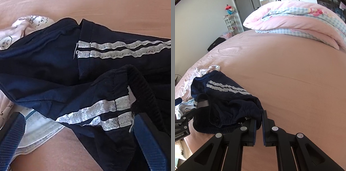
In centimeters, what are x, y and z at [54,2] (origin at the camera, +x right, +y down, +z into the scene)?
(-7.2, -19.0, 36.6)

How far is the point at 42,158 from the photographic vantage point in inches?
7.24

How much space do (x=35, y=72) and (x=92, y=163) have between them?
0.120 metres

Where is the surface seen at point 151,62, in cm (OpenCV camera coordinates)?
(6.5, -2.2, 16.0)

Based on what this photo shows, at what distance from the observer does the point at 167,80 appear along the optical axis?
6.10 inches

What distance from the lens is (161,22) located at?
24.5cm

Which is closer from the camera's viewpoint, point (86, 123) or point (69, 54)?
point (86, 123)

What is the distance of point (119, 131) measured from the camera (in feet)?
0.442

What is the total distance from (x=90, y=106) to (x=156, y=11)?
219 millimetres

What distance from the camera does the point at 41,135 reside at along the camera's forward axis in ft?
0.624

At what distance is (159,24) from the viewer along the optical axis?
24.3 centimetres

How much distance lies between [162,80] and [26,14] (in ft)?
1.123

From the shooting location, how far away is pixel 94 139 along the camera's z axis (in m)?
0.150

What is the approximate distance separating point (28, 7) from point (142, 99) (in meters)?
0.383

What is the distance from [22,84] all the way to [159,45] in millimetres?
154

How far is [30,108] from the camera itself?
0.199 metres

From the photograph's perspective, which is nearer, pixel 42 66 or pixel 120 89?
pixel 120 89

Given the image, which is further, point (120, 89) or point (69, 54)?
point (69, 54)

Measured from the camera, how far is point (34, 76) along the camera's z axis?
0.194 metres

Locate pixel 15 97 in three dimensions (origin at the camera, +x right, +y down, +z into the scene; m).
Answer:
(-0.078, 0.015, 0.184)

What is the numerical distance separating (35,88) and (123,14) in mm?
198
